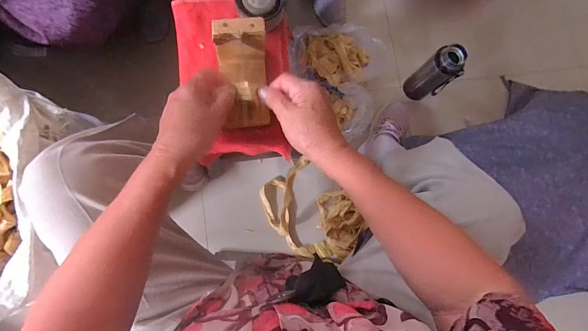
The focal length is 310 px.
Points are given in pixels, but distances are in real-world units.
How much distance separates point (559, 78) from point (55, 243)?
6.951 feet

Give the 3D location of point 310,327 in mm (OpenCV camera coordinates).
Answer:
(13, 129, 247)

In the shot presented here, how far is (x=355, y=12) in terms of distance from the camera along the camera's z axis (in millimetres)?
890

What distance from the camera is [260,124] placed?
40.5 cm

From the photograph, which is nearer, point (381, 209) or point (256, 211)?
point (381, 209)

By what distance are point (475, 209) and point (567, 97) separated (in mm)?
582

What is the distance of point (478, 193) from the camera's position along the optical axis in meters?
0.423

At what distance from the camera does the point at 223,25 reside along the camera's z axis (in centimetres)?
34.1

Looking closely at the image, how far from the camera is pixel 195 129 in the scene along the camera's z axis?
1.040 ft

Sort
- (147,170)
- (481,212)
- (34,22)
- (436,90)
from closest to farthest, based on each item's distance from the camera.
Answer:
(147,170) → (481,212) → (34,22) → (436,90)

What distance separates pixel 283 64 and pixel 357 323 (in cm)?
32.6

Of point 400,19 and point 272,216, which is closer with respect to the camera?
point 272,216

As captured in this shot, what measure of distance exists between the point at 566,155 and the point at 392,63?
0.471m

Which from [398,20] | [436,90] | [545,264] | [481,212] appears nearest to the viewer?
[481,212]

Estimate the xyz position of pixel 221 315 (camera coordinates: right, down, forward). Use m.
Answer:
(-0.062, 0.127, 0.262)

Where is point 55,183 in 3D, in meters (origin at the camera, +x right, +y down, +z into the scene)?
(-0.267, 0.020, 0.347)

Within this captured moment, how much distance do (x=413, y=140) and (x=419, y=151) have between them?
15.4 centimetres

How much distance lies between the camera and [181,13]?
1.336ft

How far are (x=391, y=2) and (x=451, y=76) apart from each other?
31.7 centimetres

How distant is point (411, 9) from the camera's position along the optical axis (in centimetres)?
89.9

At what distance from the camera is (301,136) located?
340mm

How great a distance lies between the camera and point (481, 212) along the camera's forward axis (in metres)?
0.417

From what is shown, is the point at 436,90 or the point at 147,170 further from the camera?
the point at 436,90
